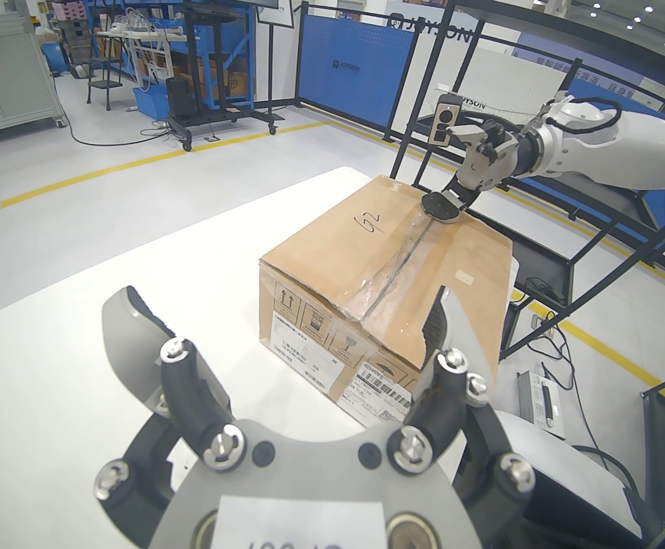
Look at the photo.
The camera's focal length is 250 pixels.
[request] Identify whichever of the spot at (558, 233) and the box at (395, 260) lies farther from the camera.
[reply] The spot at (558, 233), it's more distant.
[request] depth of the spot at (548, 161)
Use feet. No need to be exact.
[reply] The depth is 1 foot.
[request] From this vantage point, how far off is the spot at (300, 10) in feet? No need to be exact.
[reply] 9 feet.
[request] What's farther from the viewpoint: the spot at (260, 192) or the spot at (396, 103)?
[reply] The spot at (396, 103) is deeper.
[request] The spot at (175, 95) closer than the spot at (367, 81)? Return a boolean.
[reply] True
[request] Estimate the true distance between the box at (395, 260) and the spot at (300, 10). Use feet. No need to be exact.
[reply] It's about 14 feet.
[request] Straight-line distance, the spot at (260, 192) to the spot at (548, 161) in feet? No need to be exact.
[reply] approx 6 feet
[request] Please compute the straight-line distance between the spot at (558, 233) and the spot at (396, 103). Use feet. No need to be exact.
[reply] Close to 7 feet.
